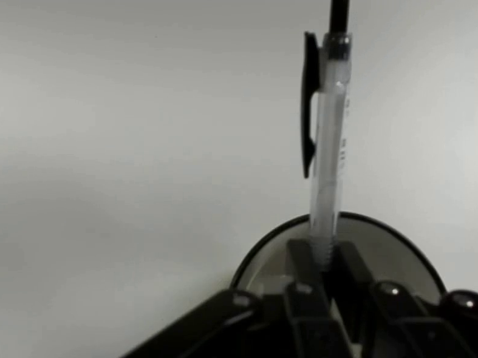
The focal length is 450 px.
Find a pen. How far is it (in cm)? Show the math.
Location: (328, 59)
Edges: (301, 133), (343, 136)
Apparent size = sqrt((343 - 301)^2 + (136 - 133)^2) = 42 px
Physical size: about 1.4 cm
Distance from the camera = focal length * physical size / apparent size = 450 * 1.4 / 42 = 15.0 cm
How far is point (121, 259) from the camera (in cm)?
25.1
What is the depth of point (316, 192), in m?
0.158
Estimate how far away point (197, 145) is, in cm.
27.3
